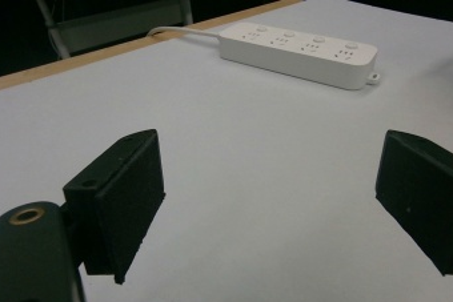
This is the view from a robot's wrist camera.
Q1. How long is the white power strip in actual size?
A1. 7.8in

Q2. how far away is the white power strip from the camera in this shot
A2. 13.0in

